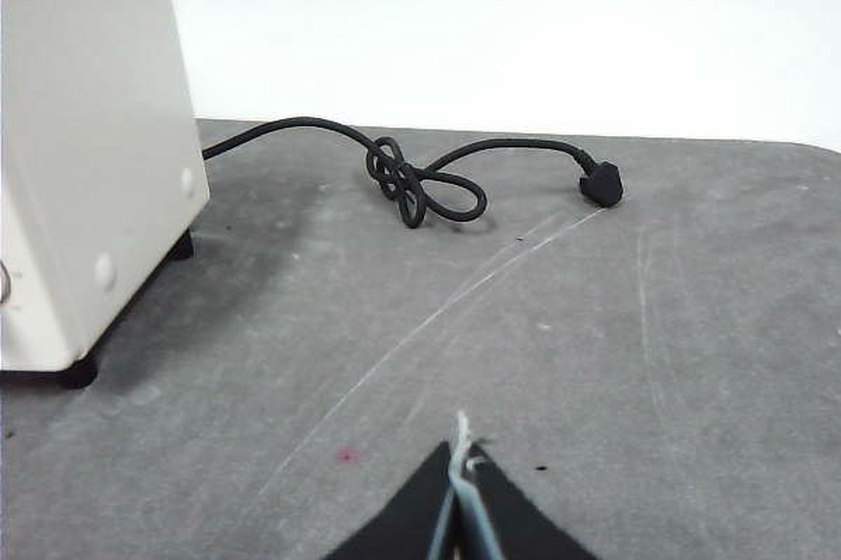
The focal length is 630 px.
Measured left/right from the fingertips, the plug at 604,188 sits 121 millimetres to the right.
Depth-wise, along the approach, the plug at 604,188 lies in front of the fingers by 419 millimetres.
